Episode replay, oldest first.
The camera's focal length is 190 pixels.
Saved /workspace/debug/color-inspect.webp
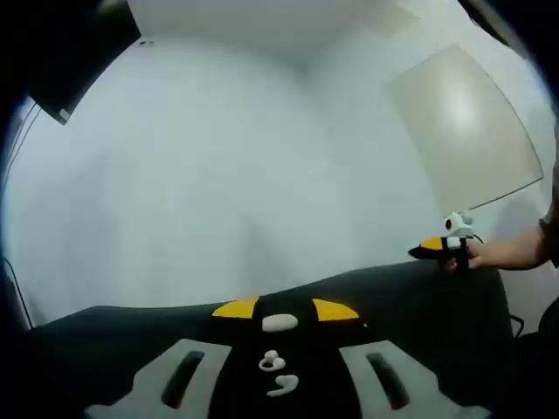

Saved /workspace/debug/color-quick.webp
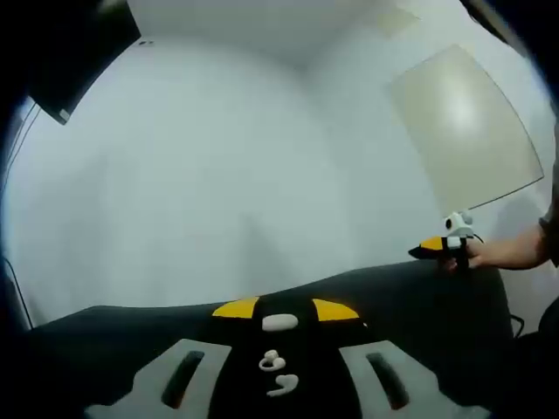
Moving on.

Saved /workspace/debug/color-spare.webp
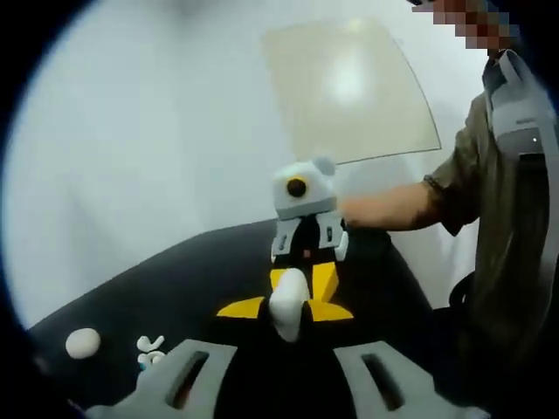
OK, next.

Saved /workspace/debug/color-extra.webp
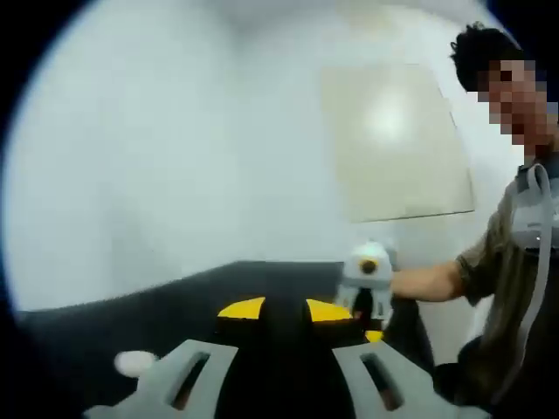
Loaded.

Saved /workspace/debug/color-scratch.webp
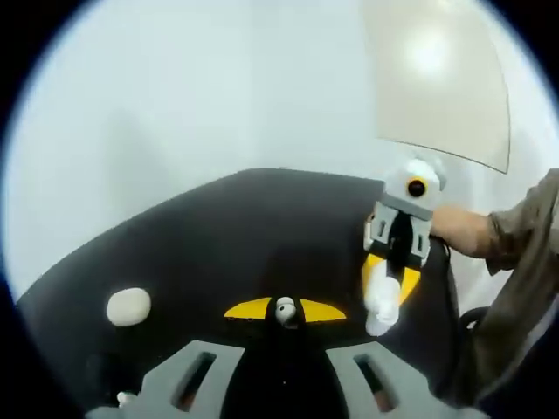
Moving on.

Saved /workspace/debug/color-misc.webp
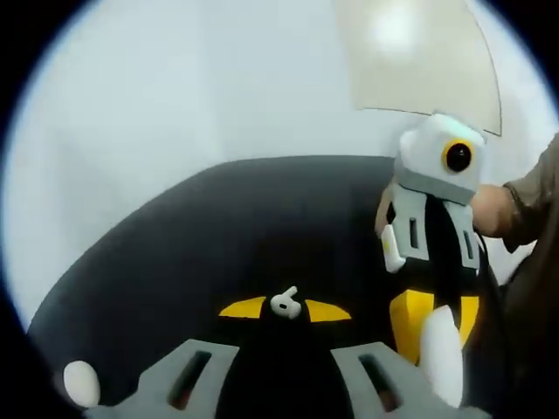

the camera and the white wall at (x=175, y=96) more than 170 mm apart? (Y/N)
Y.
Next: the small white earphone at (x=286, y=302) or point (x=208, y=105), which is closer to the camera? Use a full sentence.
Between the small white earphone at (x=286, y=302) and point (x=208, y=105), the lens is nearest to the small white earphone at (x=286, y=302).
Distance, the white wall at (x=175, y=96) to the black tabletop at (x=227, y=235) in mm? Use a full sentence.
Taking depth into account, the white wall at (x=175, y=96) and the black tabletop at (x=227, y=235) are 548 mm apart.
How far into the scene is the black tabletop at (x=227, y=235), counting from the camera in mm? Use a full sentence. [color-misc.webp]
The distance from the camera to the black tabletop at (x=227, y=235) is 224 mm.
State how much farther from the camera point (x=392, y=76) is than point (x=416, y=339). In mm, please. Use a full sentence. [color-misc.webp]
Measured from the camera, point (x=392, y=76) sits behind point (x=416, y=339) by 289 mm.
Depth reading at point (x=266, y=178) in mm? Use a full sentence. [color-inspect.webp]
From the lens, point (x=266, y=178) is about 795 mm away.
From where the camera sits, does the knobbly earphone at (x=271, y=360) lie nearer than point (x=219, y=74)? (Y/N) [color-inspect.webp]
Y.
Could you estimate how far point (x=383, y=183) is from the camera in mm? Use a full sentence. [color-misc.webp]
Point (x=383, y=183) has a depth from the camera of 304 mm.
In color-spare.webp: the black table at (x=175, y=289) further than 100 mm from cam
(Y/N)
Y.
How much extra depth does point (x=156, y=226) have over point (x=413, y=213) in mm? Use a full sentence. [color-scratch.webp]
The difference in camera distance, point (x=156, y=226) minus point (x=413, y=213), is 132 mm.
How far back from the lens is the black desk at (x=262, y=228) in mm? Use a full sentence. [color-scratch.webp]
The black desk at (x=262, y=228) sits 317 mm from the camera.
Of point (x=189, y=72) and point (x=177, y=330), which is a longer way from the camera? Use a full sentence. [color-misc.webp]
As for point (x=189, y=72) and point (x=177, y=330), the farther away is point (x=189, y=72).
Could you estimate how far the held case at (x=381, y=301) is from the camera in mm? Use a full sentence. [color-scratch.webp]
The depth of the held case at (x=381, y=301) is 126 mm.
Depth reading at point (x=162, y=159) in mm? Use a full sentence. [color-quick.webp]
The distance from the camera to point (x=162, y=159) is 566 mm.
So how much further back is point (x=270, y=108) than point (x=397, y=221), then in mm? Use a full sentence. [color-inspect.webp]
The camera's distance to point (x=270, y=108) is greater than its distance to point (x=397, y=221) by 170 mm.
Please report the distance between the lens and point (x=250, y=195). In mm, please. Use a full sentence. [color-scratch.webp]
In camera coordinates, point (x=250, y=195) has a depth of 472 mm.
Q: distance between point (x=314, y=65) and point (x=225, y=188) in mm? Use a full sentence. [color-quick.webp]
The estimated distance from point (x=225, y=188) to point (x=314, y=65) is 1235 mm.
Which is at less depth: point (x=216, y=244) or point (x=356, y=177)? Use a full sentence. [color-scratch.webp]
For point (x=216, y=244) versus point (x=356, y=177), closer to the camera is point (x=216, y=244).
